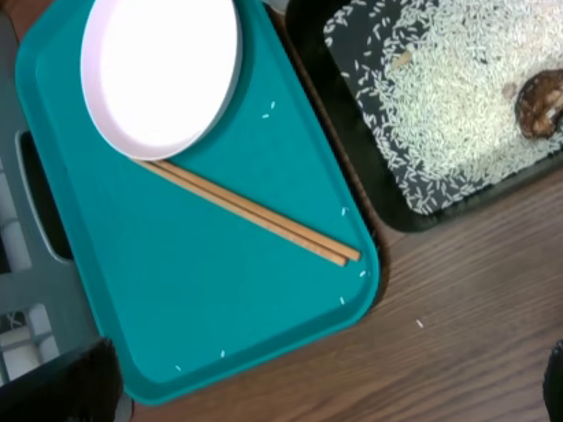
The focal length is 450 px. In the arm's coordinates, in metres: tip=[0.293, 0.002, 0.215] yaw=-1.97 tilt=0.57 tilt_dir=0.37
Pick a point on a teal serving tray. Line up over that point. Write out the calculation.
Teal serving tray: at (214, 296)
Spot straight below the gripper: (469, 242)
Offset right in the picture ≈ -0.216 m
Offset up in the picture ≈ -0.060 m
Picture right, in the arm's axes = (cos(yaw), sin(yaw)) = (cos(-1.97), sin(-1.97)) = (-0.389, -0.921)
Picture up, in the arm's axes = (-sin(yaw), cos(yaw)) = (0.921, -0.389)
Move = offset right · picture right + offset up · picture up = -0.216 · (-0.389, -0.921) + (-0.060) · (0.921, -0.389) = (0.029, 0.222) m
Target = tip + move = (0.293, 0.002) + (0.029, 0.222) = (0.322, 0.224) m
Length of the move = √(0.029² + 0.222²) = 0.224 m
Lined up already (within 0.02 m)? 0.224 ≥ 0.02, so no
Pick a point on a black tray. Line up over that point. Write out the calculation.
Black tray: at (317, 7)
Spot straight below the gripper: (469, 242)
Offset right in the picture ≈ -0.107 m
Offset up in the picture ≈ 0.168 m
Picture right, in the arm's axes = (cos(yaw), sin(yaw)) = (cos(-1.97), sin(-1.97)) = (-0.389, -0.921)
Picture up, in the arm's axes = (-sin(yaw), cos(yaw)) = (0.921, -0.389)
Move = offset right · picture right + offset up · picture up = -0.107 · (-0.389, -0.921) + 0.168 · (0.921, -0.389) = (0.196, 0.033) m
Target = tip + move = (0.293, 0.002) + (0.196, 0.033) = (0.489, 0.035) m
Length of the move = √(0.196² + 0.033²) = 0.199 m
Lined up already (within 0.02 m)? 0.199 ≥ 0.02, so no
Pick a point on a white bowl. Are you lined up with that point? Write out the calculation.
White bowl: at (162, 51)
Spot straight below the gripper: (469, 242)
Offset right in the picture ≈ -0.272 m
Offset up in the picture ≈ 0.161 m
Picture right, in the arm's axes = (cos(yaw), sin(yaw)) = (cos(-1.97), sin(-1.97)) = (-0.389, -0.921)
Picture up, in the arm's axes = (-sin(yaw), cos(yaw)) = (0.921, -0.389)
Move = offset right · picture right + offset up · picture up = -0.272 · (-0.389, -0.921) + 0.161 · (0.921, -0.389) = (0.254, 0.188) m
Target = tip + move = (0.293, 0.002) + (0.254, 0.188) = (0.547, 0.190) m
Length of the move = √(0.254² + 0.188²) = 0.316 m
Lined up (within 0.02 m)? 0.316 ≥ 0.02, so no
